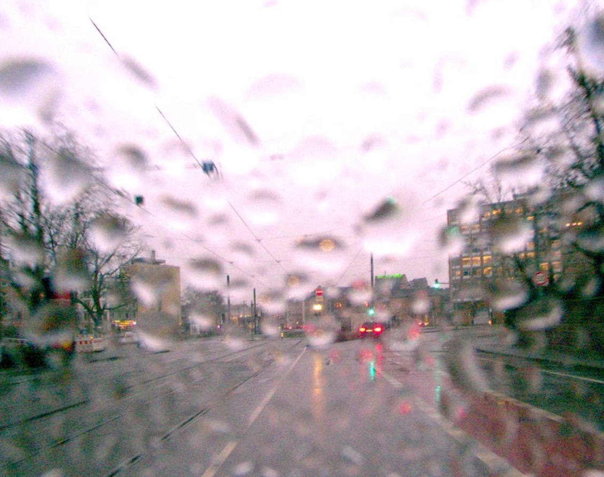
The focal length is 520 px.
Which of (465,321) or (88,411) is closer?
(88,411)

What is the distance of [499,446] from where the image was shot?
584 cm

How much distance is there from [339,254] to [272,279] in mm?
5732

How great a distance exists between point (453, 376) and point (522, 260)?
10.0 metres

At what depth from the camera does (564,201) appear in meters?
25.9

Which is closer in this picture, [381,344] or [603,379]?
[603,379]

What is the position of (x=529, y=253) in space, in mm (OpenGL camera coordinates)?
(9875, -640, -21956)

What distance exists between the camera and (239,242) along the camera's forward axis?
14761mm

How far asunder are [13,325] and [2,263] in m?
18.5

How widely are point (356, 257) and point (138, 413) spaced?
95.0 ft

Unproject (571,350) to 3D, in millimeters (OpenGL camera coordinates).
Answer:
(11423, -4613, -20776)

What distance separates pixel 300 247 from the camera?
1638 inches

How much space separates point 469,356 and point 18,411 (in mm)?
18259

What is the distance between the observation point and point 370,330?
42087 mm

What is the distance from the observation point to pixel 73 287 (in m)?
28.2

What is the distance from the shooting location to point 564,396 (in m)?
20.4

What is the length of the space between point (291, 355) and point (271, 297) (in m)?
4.35

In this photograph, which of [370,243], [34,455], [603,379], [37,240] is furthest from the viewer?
[370,243]

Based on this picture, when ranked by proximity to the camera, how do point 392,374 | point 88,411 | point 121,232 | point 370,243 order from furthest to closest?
point 370,243 → point 121,232 → point 392,374 → point 88,411

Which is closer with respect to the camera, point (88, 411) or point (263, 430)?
point (263, 430)

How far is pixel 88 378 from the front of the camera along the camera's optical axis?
4105cm

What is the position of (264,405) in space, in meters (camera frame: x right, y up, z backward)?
(-0.70, -3.12, -9.47)

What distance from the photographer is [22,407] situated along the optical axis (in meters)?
10.4
